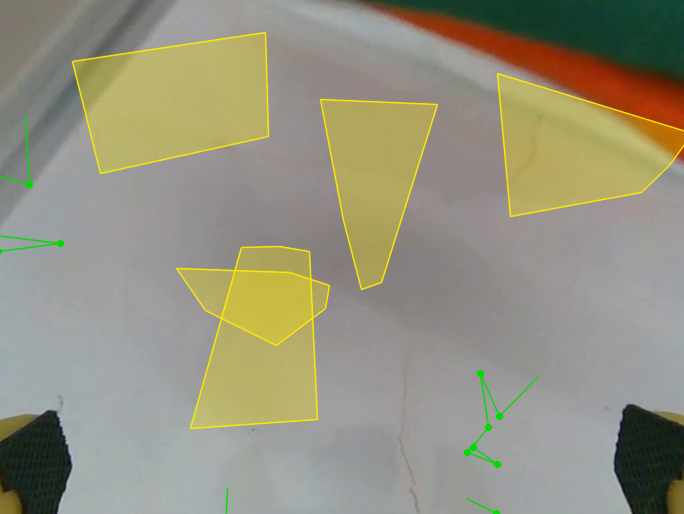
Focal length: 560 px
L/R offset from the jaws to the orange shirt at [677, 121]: Right 12.0 centimeters.
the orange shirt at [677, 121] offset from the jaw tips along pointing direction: 12.5 centimeters.
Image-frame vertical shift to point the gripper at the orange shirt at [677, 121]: Up.
